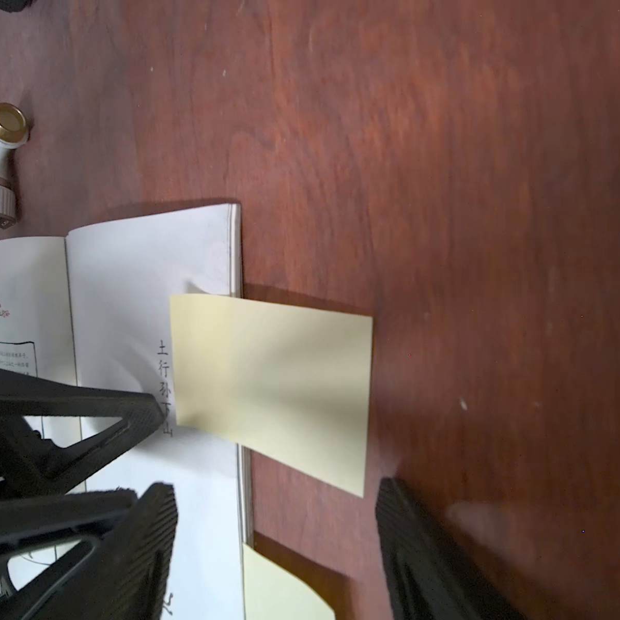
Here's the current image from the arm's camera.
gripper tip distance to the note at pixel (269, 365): 40 mm
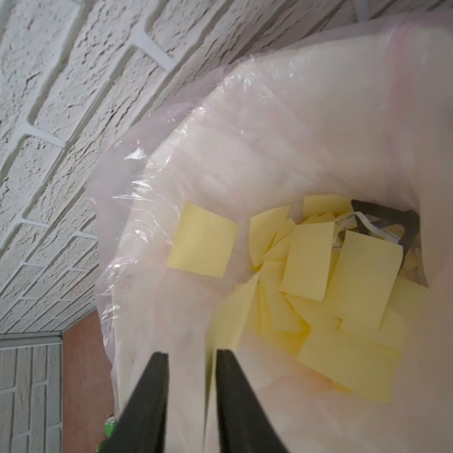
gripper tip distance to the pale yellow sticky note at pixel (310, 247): 225 mm
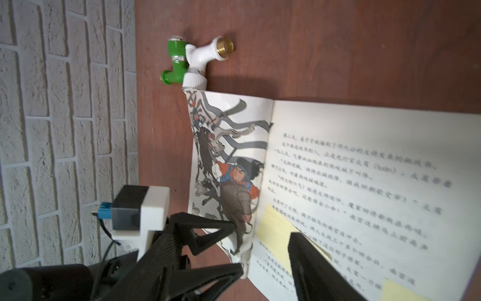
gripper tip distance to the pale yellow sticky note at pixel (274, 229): 130 mm
